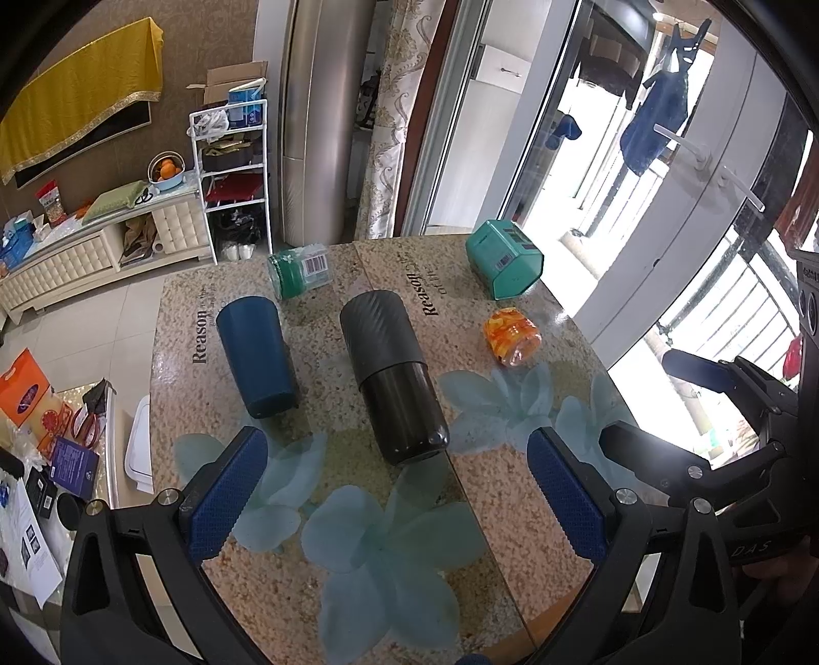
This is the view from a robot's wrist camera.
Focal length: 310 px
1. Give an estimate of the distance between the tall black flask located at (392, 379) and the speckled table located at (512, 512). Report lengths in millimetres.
about 201 millimetres
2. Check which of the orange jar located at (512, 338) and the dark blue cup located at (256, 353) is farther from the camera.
the orange jar
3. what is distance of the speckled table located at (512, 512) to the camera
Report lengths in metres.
about 0.293 metres
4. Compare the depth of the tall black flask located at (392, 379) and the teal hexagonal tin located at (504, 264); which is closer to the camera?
the tall black flask
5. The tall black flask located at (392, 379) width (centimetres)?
about 7.1 centimetres
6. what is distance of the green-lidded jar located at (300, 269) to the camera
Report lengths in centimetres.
about 37.6 centimetres
